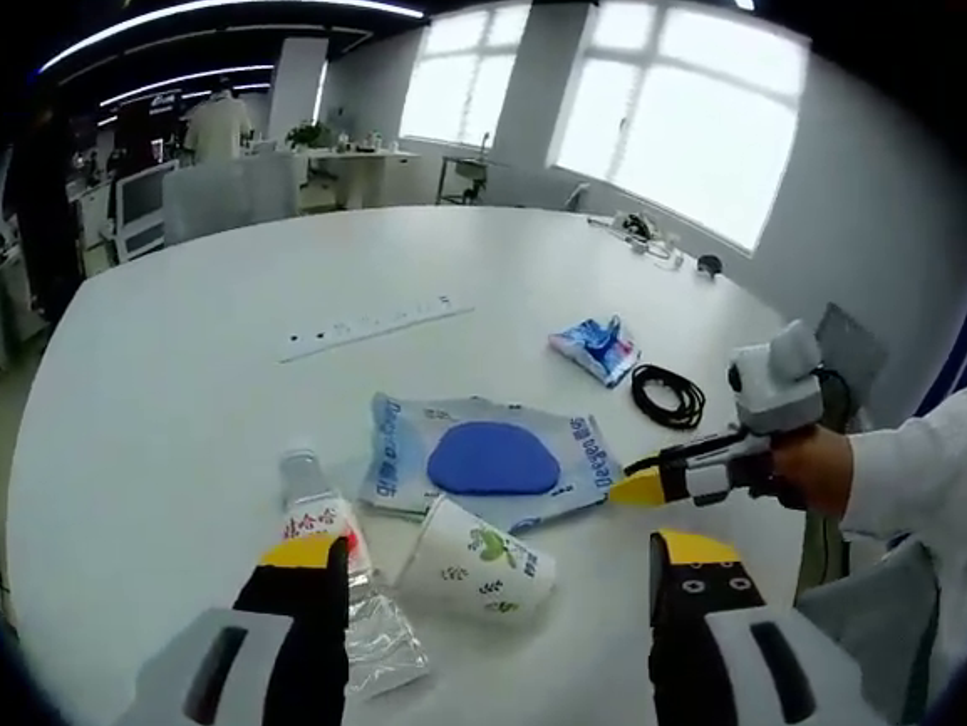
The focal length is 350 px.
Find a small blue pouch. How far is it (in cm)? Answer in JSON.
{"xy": [594, 346], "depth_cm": 44.4}
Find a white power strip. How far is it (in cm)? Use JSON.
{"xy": [372, 326], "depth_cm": 42.0}
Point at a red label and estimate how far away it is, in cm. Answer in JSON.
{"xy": [319, 525], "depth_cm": 16.5}
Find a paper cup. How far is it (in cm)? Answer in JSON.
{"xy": [476, 564], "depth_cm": 16.8}
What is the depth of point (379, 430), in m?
0.264
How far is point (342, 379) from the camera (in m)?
0.335
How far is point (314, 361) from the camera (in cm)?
34.5
